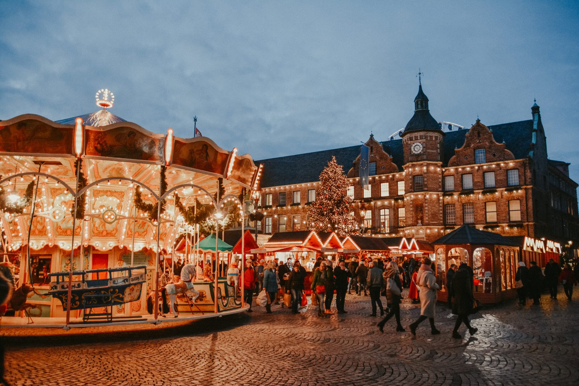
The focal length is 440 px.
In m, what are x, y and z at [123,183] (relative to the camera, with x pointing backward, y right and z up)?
(-12.99, -4.92, 0.27)

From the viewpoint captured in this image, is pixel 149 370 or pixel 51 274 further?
pixel 51 274

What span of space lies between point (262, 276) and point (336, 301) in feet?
18.4

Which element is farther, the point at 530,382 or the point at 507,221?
the point at 507,221

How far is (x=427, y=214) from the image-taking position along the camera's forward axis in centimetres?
3884

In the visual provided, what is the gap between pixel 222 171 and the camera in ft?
38.5

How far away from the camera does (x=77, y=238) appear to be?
494 inches

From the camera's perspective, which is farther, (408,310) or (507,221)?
(507,221)

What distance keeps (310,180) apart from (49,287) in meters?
35.8

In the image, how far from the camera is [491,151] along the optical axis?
1508 inches

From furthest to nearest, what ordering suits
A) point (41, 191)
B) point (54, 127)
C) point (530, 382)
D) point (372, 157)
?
point (372, 157) > point (41, 191) > point (54, 127) > point (530, 382)

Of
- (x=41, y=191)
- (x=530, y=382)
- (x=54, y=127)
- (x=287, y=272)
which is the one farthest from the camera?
(x=287, y=272)

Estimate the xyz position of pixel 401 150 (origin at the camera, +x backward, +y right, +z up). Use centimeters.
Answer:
(-4441, 1129, 432)

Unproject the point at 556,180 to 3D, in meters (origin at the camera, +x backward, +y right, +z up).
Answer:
(-45.75, 27.76, 1.28)

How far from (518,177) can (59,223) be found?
3556cm

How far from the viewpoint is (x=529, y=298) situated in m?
20.0

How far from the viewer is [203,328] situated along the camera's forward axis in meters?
11.3

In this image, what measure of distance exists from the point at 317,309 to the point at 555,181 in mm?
40634

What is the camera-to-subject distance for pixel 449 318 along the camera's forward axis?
12.6 metres

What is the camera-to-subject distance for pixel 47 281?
40.6 feet

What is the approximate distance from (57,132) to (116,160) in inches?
51.4

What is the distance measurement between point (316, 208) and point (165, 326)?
2648 centimetres

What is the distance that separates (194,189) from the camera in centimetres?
1505
